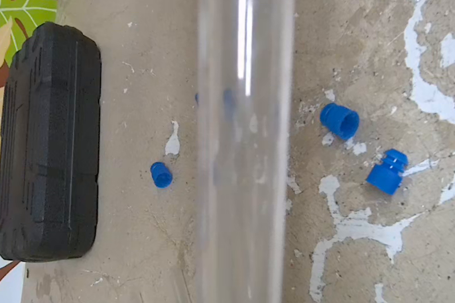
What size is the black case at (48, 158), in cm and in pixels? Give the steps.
Real size ≈ 24.2 cm
Edges: (44, 261), (54, 23)
Apparent size = √((54 − 44)² + (261 − 23)²) = 238 px
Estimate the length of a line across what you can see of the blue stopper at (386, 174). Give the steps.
Real size ≈ 2.1 cm
Edges: (379, 188), (400, 152)
Apparent size = √((400 − 379)² + (188 − 152)²) = 42 px
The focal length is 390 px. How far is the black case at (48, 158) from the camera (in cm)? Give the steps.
Distance from the camera = focal length × real size ÷ apparent size = 390 × 24.2 ÷ 238 = 39.7 cm
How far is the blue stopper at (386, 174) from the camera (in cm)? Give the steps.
Distance from the camera = focal length × real size ÷ apparent size = 390 × 2.1 ÷ 42 = 19.5 cm
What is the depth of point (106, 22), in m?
0.468
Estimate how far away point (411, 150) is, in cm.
20.4
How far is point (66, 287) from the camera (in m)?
0.458
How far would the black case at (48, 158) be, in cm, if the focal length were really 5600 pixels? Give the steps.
Distance from the camera = focal length × real size ÷ apparent size = 5600 × 24.2 ÷ 238 = 569.4 cm
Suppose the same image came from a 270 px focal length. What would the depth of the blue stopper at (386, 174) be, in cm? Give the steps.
Distance from the camera = focal length × real size ÷ apparent size = 270 × 2.1 ÷ 42 = 13.5 cm
